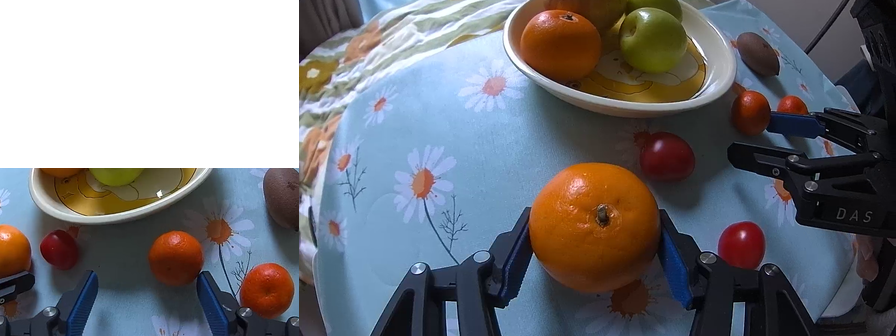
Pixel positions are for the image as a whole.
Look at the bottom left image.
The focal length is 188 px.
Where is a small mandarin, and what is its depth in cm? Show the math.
Position in the image: (175, 257)
Opposite edges: (161, 282), (189, 234)
Span in pixels = √((189 - 161)² + (282 - 234)²) = 56 px
Actual span ≈ 3.5 cm
Distance from the camera = focal length · actual span / span in pixels = 188 · 3.5 / 56 = 11.8 cm
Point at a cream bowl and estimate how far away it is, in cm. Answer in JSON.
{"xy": [203, 168], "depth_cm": 13.6}
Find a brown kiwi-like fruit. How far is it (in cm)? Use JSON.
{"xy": [287, 196], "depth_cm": 11.5}
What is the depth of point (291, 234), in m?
0.131
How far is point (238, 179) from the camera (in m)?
0.166
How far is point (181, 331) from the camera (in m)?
0.114
